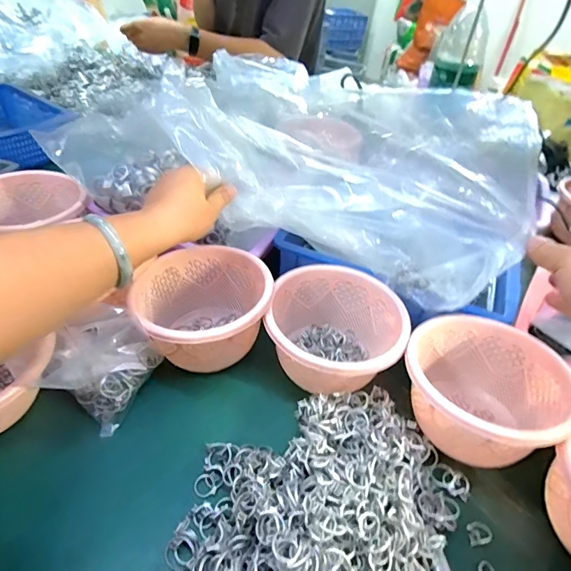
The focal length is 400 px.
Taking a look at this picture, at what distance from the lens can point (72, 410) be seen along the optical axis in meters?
0.394

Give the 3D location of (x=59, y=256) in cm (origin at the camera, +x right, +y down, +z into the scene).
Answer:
(-16.6, -2.1, 29.5)

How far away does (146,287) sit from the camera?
441 millimetres

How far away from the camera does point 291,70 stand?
2.656 feet

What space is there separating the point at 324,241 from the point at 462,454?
25.7 centimetres

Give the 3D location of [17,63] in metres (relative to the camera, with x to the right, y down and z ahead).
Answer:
(-0.587, -0.487, 0.879)

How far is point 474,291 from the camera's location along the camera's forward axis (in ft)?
1.405

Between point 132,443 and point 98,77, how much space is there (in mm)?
925

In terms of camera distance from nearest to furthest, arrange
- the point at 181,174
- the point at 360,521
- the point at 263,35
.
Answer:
the point at 360,521 → the point at 181,174 → the point at 263,35

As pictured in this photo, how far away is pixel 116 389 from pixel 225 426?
0.114 m

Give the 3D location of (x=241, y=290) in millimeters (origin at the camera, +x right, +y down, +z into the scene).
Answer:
(-53, 6, 489)

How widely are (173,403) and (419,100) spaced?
1.662 ft

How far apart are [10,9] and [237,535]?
1352 mm

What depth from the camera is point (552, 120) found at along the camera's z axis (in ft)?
6.384

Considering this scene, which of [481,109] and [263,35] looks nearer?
[481,109]

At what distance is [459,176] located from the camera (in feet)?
1.636

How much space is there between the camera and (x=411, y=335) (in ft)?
1.310

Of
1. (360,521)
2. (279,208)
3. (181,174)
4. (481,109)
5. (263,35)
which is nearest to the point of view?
(360,521)

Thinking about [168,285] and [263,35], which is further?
[263,35]

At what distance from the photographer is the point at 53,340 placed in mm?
356

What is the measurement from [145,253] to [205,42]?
2.780 ft

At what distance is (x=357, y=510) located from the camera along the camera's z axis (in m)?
0.310
